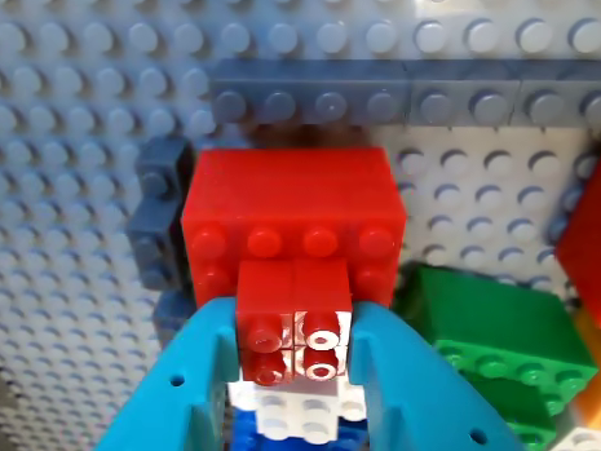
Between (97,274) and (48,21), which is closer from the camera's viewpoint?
(48,21)

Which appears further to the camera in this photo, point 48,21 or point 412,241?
point 412,241

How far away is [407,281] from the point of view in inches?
4.10

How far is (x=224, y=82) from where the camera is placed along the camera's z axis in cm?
6.7

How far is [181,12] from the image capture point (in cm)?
6.9

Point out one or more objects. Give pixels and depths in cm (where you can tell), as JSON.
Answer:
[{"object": "dark grey wall strip", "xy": [370, 98], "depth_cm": 6.7}, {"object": "red brick", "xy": [292, 215]}]

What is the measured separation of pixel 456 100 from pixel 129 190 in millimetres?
66

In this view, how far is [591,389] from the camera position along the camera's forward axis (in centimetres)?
9.9

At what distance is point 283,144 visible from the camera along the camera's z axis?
8.5 centimetres

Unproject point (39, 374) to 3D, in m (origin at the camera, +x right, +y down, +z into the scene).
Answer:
(-0.083, 0.047, 0.142)

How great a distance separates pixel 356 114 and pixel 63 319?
0.327 ft

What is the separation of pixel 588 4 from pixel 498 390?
6.7cm

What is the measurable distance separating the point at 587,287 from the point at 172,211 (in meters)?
0.075

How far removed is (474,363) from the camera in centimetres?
8.9

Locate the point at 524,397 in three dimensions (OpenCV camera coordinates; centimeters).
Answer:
(4.1, 3.2, 8.9)

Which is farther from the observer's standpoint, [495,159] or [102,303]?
[102,303]

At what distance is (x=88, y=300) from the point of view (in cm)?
11.5

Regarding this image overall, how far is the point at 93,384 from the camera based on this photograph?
14.2cm
